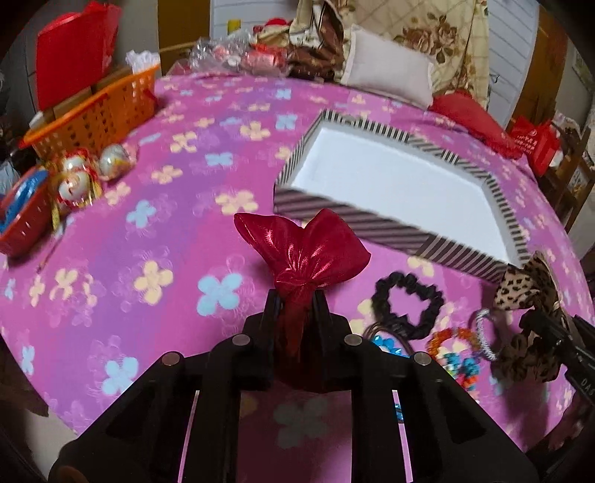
Estimate the distance between the camera and the spot at pixel 187,143. Answer in centimeters.
=> 28.8 cm
is the spot at pixel 176,189 nearer to camera compared to the spot at pixel 461,180
=> yes
Please tell me whether the spot at pixel 328,422 or the spot at pixel 401,324 is farther from the camera.
=> the spot at pixel 401,324
Identify the one closer to the camera: the spot at pixel 188,128 or the spot at pixel 273,206.
=> the spot at pixel 273,206
Measure the straight-line distance from the spot at pixel 401,324 to the spot at pixel 188,128. Answer in centimeters.
=> 41.2 cm
How much distance lies between the spot at pixel 461,180 and the spot at pixel 328,422, point to point (centimeters)?
=> 40.6 cm
How far does the spot at pixel 187,143 sit from the spot at pixel 176,189 (centimeters)?
=> 10.3 cm
